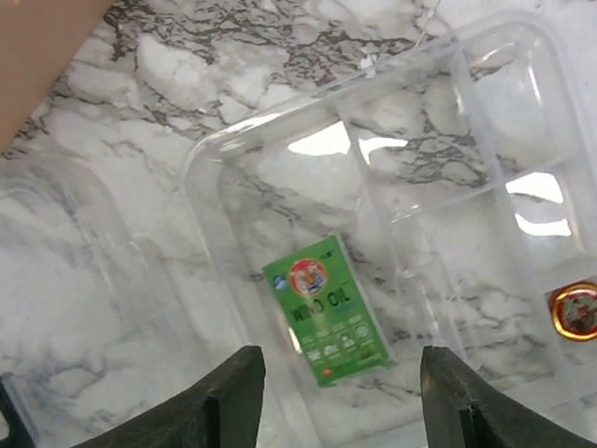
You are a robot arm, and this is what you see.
Tell me which way, left or right, the TCP should go for the round gold tin seen at (x=578, y=310).
From what I can see, right.
how far to the green packet seen at (x=326, y=310) from the fingertips
Answer in centimetres.
That's about 6.7 centimeters.
how much further forward from the jaw tips to the round gold tin seen at (x=578, y=310)
Answer in centimetres.
Approximately 5.2 centimeters.
